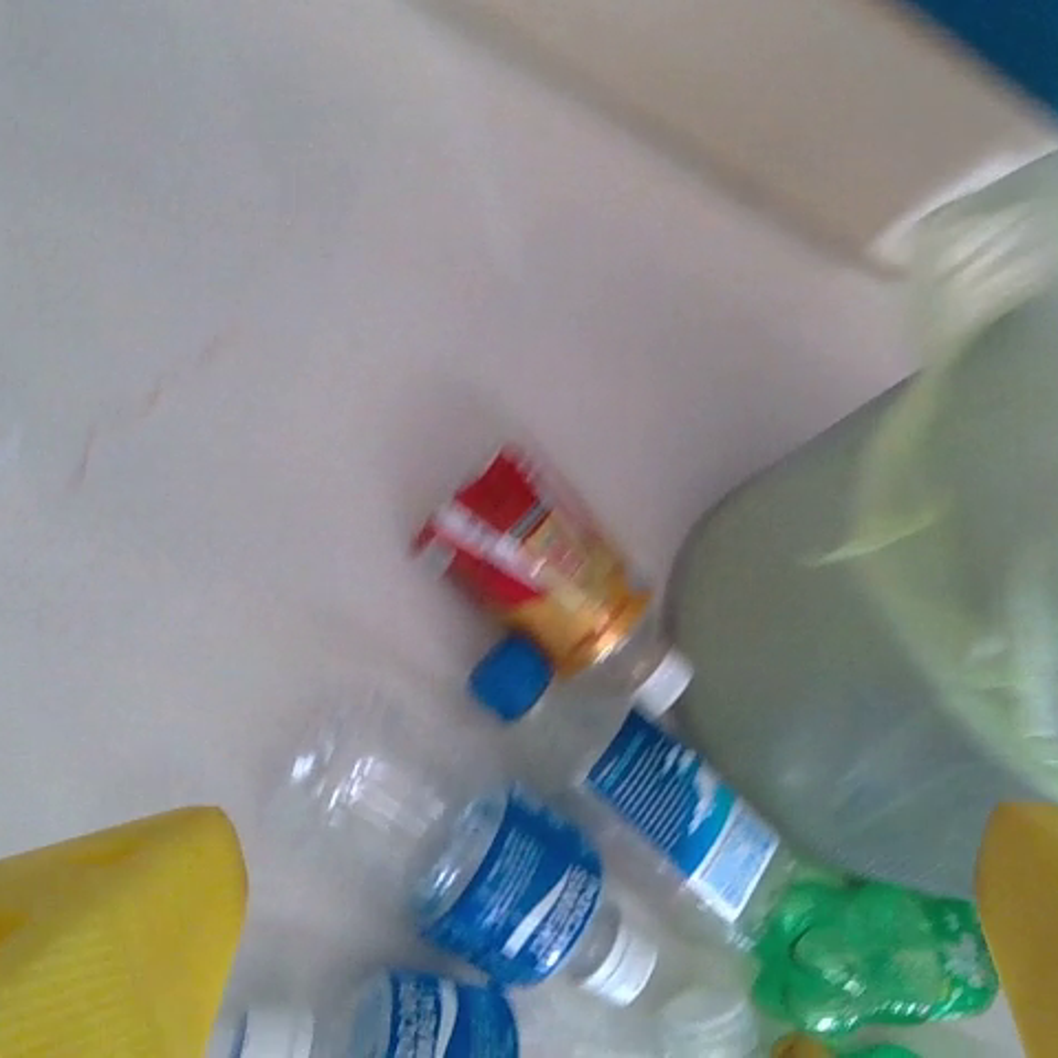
(1) Camera-to-blue cap range? I need it in centimeters.
Solution: 34.3
(2) open gripper how much for the blue cap? I need it in centimeters.
Solution: 3.0
(3) I need the actual distance from the blue cap at column 512, row 677 to the bottle at column 854, row 953, not the on-screen one. I need it in centimeters.
Solution: 18.9
(4) Please tell me the depth of the bottle at column 854, row 953 as seen from the camera. I need it in centimeters.
Solution: 36.6
